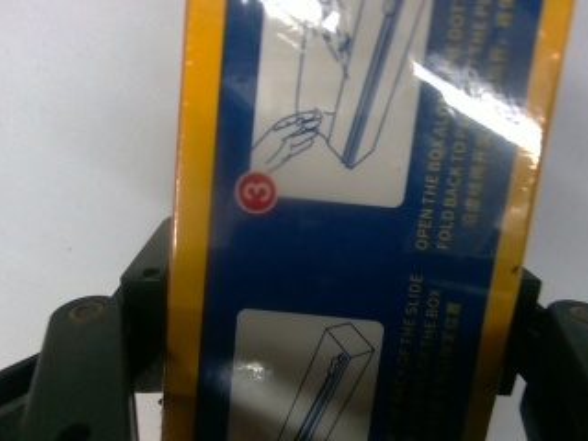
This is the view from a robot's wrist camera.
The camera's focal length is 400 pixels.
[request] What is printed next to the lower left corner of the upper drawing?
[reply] A red circle with a number 3
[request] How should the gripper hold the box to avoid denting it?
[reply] Gently, by its opposite sides
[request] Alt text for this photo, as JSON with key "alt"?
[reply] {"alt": "A glossy blue and yellow box with printed instruction drawings, between dark gripper fingers over a white surface"}
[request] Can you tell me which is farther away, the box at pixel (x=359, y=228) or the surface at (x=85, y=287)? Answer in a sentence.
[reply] Of the box at pixel (x=359, y=228) and the surface at (x=85, y=287), the one with the larger depth is the surface at (x=85, y=287).
